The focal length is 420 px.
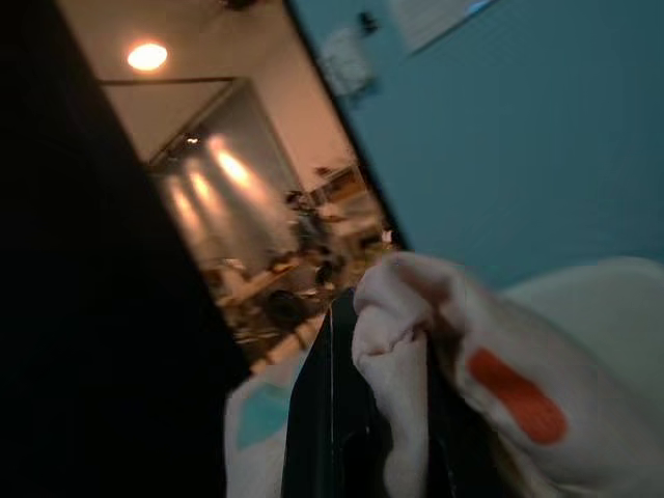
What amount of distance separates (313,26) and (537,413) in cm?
79.5

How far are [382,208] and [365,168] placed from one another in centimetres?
7.6

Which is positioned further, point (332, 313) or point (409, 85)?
point (409, 85)

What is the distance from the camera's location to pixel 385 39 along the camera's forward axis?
0.65 m

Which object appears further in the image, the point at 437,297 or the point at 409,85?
the point at 409,85

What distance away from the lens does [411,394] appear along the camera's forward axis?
6.5 cm

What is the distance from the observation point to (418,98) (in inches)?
25.28

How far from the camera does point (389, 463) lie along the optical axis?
62 millimetres

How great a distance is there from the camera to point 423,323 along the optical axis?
0.07 meters

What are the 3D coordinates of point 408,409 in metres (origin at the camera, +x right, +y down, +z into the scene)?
(0.011, 0.025, 0.064)

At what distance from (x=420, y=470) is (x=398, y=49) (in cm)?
67.2

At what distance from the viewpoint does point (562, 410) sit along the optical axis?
6.2cm

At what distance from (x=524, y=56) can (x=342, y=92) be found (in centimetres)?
29.4

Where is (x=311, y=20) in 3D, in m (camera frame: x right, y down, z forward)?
(-0.040, -0.393, 0.741)

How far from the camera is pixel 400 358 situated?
67mm

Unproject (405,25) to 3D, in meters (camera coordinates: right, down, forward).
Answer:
(0.105, -0.323, 0.625)

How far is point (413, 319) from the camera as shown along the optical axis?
0.07 m

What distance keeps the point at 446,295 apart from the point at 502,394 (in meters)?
0.02

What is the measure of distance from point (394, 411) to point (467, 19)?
2.099 feet

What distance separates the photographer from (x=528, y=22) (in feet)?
1.78

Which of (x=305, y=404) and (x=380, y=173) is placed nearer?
(x=305, y=404)
